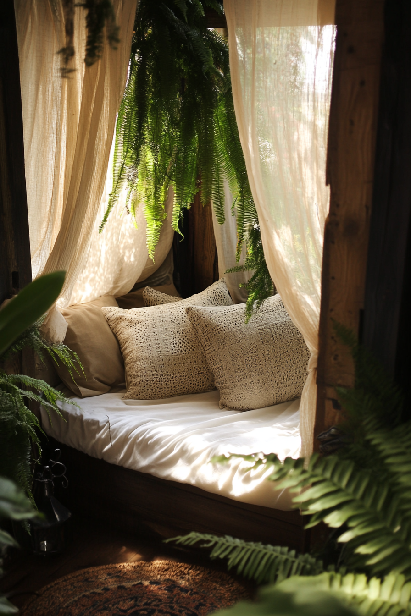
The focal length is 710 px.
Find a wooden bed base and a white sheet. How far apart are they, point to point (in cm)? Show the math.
Wooden bed base: at (169, 504), depth ≈ 270.6 cm
White sheet: at (183, 440), depth ≈ 266.7 cm
Offset in the image plane ≈ 25.6 cm
Depth offset = 270.6 − 266.7 = 3.9 cm
Straight-line distance = √(offset in the image plane² + depth offset²) = √(25.6² + 3.9²) = 25.9 cm
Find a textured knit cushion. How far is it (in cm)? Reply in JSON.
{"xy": [163, 347], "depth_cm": 305.8}
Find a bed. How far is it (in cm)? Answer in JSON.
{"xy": [186, 427], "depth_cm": 274.4}
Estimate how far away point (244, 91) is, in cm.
228.5
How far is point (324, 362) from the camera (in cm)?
220.3
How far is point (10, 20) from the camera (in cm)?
257.5
